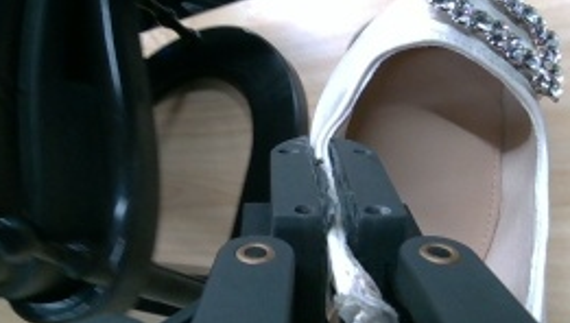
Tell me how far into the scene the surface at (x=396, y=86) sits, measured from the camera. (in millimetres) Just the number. 167
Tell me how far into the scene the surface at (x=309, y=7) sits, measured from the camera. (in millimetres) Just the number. 370
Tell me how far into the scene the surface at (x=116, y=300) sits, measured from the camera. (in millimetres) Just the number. 201
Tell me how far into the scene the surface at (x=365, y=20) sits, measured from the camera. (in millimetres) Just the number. 328
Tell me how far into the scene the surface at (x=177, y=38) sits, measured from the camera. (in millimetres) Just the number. 430
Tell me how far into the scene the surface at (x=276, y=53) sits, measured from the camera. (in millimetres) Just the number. 348
